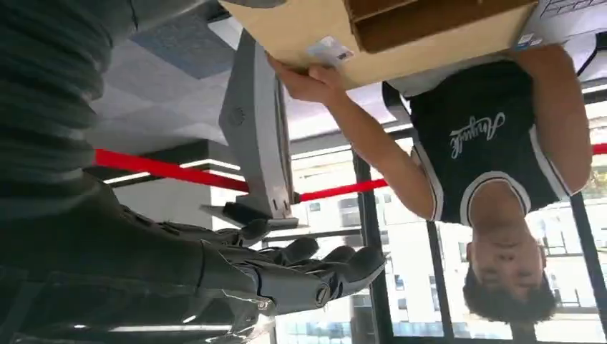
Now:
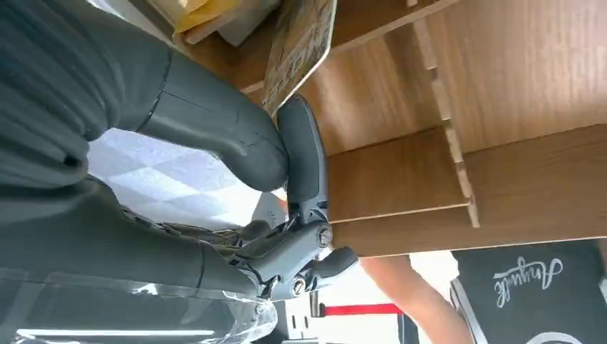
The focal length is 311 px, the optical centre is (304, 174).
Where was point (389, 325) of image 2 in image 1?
[351, 212]
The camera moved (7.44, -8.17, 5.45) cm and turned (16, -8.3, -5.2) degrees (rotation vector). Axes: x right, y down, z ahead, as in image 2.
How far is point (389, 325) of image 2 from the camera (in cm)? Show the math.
In image 1: (351, 212)
Lens distortion: small
With the camera's turn undone = (351, 212) rotated by (-16, 8.3, 5.2) degrees = (396, 316)
Parallax in y = 316 - 325 = -9 px, too small to triangulate
Depth ≈ 318.7 cm
